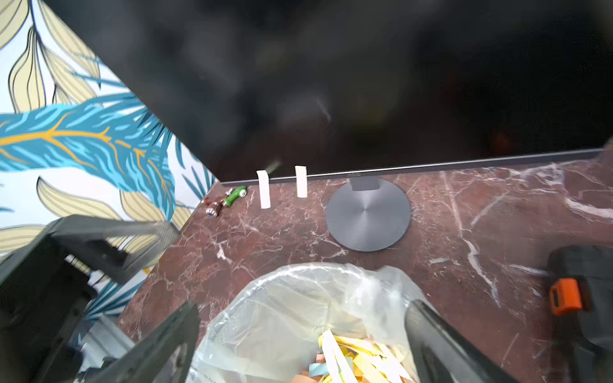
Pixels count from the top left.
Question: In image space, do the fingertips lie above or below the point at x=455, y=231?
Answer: In the photo, the fingertips are below the point at x=455, y=231.

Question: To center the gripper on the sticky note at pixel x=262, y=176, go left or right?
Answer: For the sticky note at pixel x=262, y=176, it's left.

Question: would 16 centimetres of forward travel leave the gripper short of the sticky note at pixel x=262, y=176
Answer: Yep.

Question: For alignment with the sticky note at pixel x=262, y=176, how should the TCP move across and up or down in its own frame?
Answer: Move 8.2 centimetres left and 8.9 centimetres down.

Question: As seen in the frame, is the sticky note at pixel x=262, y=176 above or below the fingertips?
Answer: The sticky note at pixel x=262, y=176 appears above the fingertips in the frame.

